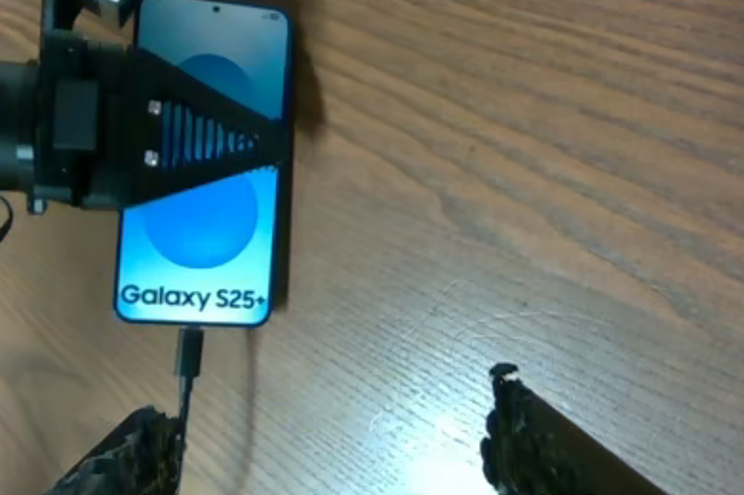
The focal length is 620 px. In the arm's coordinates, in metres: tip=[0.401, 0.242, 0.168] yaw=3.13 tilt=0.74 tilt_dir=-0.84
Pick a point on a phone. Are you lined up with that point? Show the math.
Phone: at (196, 237)
Spot straight below the gripper: (546, 348)
Error right in the picture ≈ -0.150 m
Error up in the picture ≈ 0.046 m
Picture right, in the arm's axes = (cos(yaw), sin(yaw)) = (cos(3.13), sin(3.13)) = (-1.000, 0.012)
Picture up, in the arm's axes = (-sin(yaw), cos(yaw)) = (-0.012, -1.000)
Move = error right * picture right + error up * picture up = -0.150 * (-1.000, 0.012) + 0.046 * (-0.012, -1.000) = (0.149, -0.048) m
Goal = tip + move = (0.401, 0.242) + (0.149, -0.048) = (0.550, 0.194) m
Distance to move = sqrt(0.149^2 + (-0.048)^2) = 0.157 m
Lined up (within 0.02 m)? 0.157 >= 0.02, so no
